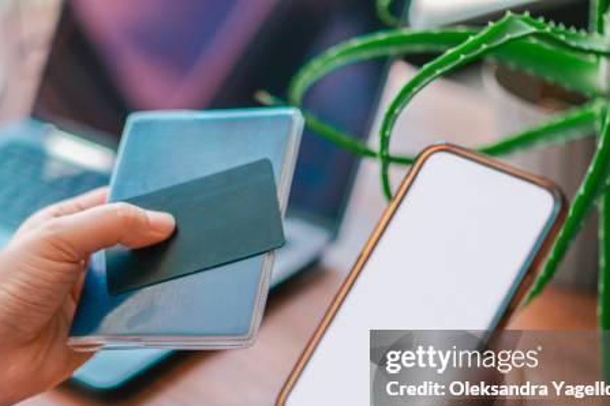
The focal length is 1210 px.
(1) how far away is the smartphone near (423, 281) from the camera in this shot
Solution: around 23.5 inches
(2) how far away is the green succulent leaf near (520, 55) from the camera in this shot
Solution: around 25.8 inches
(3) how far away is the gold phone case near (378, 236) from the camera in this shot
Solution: around 24.0 inches
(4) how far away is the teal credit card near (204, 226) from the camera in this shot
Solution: around 25.0 inches
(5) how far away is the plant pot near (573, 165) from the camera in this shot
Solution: around 27.8 inches
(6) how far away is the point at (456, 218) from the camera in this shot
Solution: around 23.7 inches
